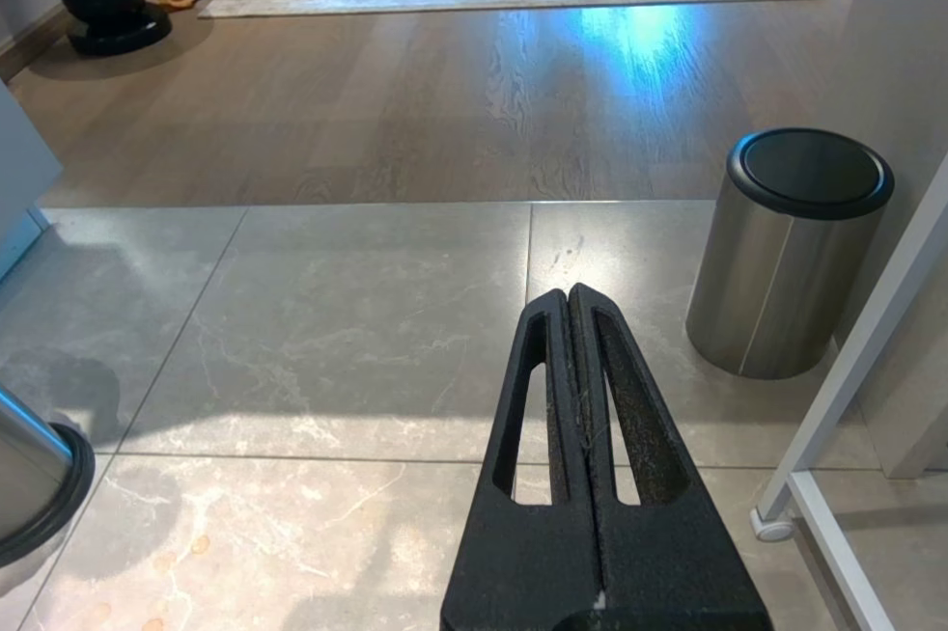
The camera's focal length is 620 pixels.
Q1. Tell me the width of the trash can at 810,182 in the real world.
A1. It measures about 19.8 cm.

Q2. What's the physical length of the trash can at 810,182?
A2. Somewhere around 35.9 cm.

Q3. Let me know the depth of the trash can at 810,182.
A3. Close to 78.0 cm.

